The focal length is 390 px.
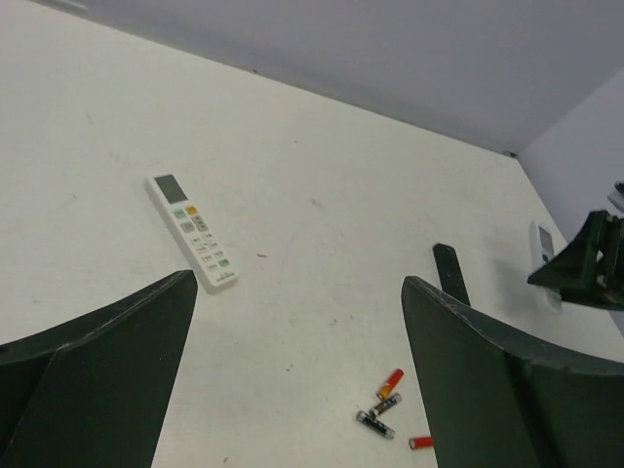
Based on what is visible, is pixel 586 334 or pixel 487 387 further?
pixel 586 334

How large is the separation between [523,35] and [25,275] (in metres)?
0.822

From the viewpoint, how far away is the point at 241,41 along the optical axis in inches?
24.49

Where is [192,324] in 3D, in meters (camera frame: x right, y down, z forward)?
(-0.112, 0.082, 0.366)

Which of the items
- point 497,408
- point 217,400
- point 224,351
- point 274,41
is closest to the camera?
point 497,408

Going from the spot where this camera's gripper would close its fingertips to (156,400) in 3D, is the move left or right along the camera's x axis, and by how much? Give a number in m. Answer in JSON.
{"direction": "left", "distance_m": 0.042}

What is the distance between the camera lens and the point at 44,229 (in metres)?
0.350

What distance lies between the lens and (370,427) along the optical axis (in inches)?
15.31

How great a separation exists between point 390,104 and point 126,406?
780 millimetres

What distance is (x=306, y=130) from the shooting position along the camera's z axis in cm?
61.4

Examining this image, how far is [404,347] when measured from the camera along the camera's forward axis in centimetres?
46.5

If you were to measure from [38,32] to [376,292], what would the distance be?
1.757ft

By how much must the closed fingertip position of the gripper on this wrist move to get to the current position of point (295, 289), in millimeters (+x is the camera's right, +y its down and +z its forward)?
(-11, 41, 291)

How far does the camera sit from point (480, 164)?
0.827m

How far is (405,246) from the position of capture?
1.862 ft

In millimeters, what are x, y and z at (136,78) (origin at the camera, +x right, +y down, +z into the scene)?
(-231, -213, 507)

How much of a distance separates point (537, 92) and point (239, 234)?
739mm

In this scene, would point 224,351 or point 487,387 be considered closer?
point 487,387

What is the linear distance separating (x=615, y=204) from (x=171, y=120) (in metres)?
0.591

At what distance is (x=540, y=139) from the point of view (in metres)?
0.938

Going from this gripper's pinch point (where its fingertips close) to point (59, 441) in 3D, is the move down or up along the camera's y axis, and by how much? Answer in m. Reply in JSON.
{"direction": "down", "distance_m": 0.022}

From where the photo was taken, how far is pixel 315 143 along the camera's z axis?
604 millimetres

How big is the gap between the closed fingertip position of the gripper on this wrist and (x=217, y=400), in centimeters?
24.1

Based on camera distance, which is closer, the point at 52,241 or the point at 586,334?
the point at 52,241

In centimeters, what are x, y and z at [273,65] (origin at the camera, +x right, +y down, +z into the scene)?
(-6.4, -30.0, 66.4)

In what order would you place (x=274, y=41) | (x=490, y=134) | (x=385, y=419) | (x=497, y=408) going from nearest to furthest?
(x=497, y=408) < (x=385, y=419) < (x=274, y=41) < (x=490, y=134)

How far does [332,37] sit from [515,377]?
67.3cm
